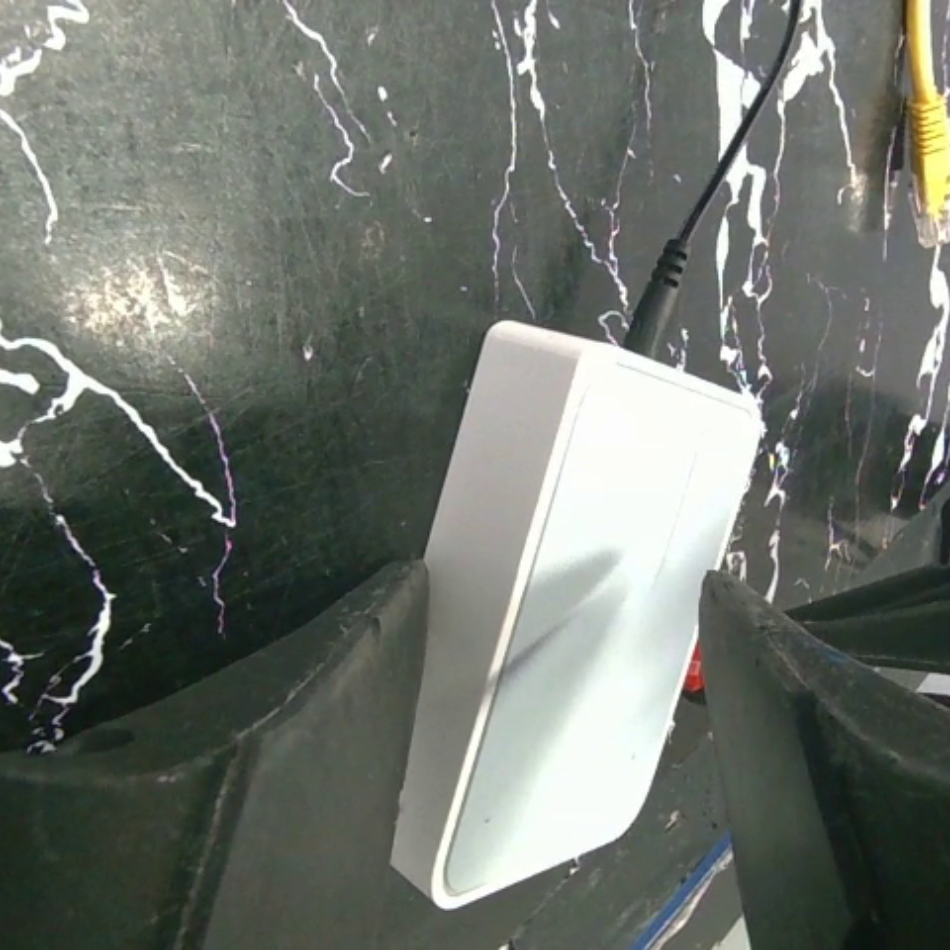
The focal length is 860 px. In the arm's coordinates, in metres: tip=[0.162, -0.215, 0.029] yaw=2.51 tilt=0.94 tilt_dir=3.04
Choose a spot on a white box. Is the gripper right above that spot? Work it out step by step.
White box: pixel (602, 446)
Going straight down, the gripper lands at: (558, 584)
Offset right in the picture ≈ 0.008 m
Offset up in the picture ≈ 0.025 m
Picture right, in the arm's axes = (cos(yaw), sin(yaw)) = (cos(2.51), sin(2.51)) = (-0.807, 0.590)
Picture up, in the arm's axes = (-sin(yaw), cos(yaw)) = (-0.590, -0.807)
Move = offset right × picture right + offset up × picture up = 0.008 × (-0.807, 0.590) + 0.025 × (-0.590, -0.807) = (-0.021, -0.015) m
Target = tip + move = (0.162, -0.215) + (-0.021, -0.015) = (0.141, -0.230) m
Distance to move = √((-0.021)² + (-0.015)²) = 0.026 m
Lined up (within 0.02 m)? 0.026 ≥ 0.02, so no
